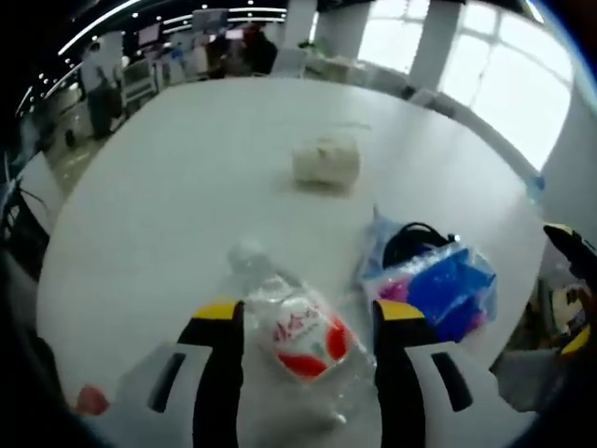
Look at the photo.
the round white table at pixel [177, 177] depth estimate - 0.245 m
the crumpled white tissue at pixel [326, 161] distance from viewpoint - 0.236 m
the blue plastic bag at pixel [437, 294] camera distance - 0.141 m
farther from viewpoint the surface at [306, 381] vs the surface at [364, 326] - the surface at [364, 326]
